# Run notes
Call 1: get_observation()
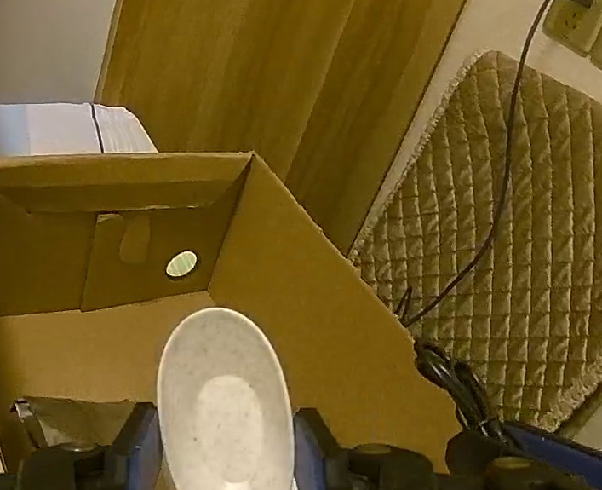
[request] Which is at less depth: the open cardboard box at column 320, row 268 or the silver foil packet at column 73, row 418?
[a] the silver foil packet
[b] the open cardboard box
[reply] [a] the silver foil packet
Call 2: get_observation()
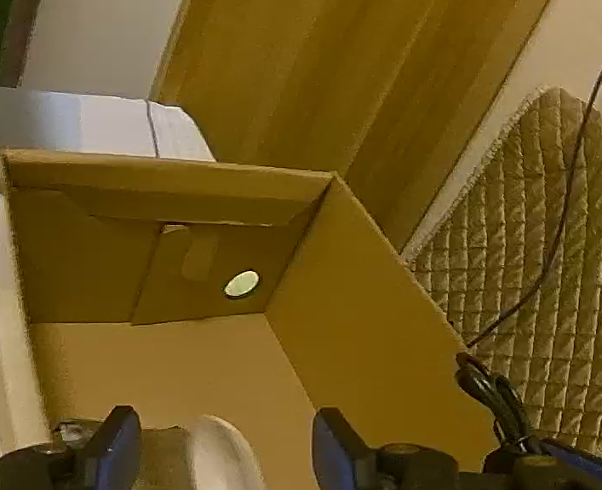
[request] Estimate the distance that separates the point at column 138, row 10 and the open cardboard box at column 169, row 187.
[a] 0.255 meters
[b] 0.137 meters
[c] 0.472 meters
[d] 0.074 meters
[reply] [c] 0.472 meters
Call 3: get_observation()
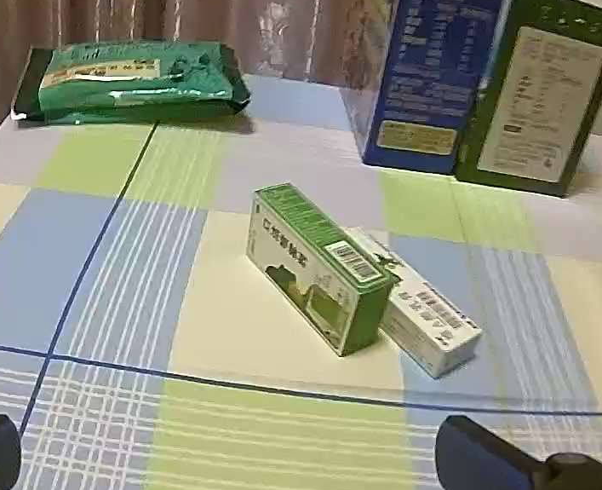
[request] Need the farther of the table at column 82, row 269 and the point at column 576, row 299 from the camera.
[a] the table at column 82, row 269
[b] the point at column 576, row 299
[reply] [b] the point at column 576, row 299
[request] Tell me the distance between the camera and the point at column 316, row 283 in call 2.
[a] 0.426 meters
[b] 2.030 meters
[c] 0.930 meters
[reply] [a] 0.426 meters
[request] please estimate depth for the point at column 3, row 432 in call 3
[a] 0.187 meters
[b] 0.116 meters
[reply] [b] 0.116 meters
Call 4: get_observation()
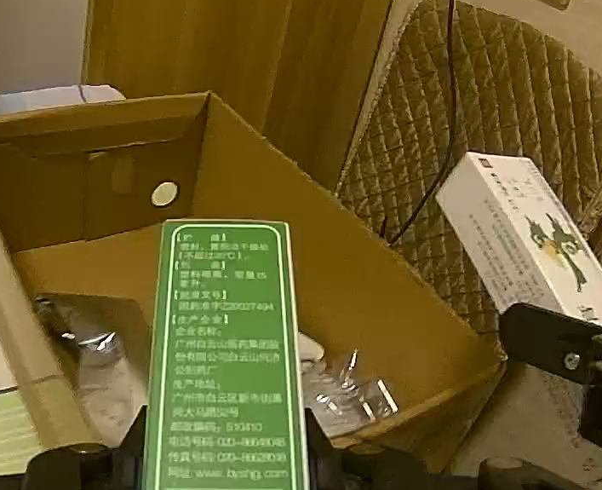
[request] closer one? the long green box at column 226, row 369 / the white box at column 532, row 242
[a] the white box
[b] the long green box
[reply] [b] the long green box
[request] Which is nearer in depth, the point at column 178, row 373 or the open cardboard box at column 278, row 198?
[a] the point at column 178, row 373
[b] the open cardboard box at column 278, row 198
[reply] [a] the point at column 178, row 373
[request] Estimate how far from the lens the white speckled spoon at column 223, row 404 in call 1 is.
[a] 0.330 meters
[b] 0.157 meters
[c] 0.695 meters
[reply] [b] 0.157 meters
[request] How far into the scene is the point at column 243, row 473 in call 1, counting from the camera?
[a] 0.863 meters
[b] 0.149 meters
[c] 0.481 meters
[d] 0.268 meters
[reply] [b] 0.149 meters
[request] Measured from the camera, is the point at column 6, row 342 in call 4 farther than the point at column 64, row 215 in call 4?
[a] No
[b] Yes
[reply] [a] No
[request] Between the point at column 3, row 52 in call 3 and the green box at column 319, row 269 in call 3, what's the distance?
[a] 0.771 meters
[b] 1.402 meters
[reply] [b] 1.402 meters
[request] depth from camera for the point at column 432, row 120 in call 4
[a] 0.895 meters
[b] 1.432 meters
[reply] [a] 0.895 meters
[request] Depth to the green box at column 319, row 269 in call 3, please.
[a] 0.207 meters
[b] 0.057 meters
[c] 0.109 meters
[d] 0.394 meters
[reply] [d] 0.394 meters
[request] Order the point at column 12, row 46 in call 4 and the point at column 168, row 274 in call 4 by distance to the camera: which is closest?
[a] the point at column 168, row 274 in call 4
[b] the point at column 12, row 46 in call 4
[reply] [a] the point at column 168, row 274 in call 4
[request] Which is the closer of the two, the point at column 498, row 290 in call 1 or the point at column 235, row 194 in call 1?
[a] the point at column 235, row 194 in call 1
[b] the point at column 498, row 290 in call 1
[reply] [a] the point at column 235, row 194 in call 1
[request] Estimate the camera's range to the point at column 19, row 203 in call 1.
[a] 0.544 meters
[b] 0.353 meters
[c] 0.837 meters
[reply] [b] 0.353 meters
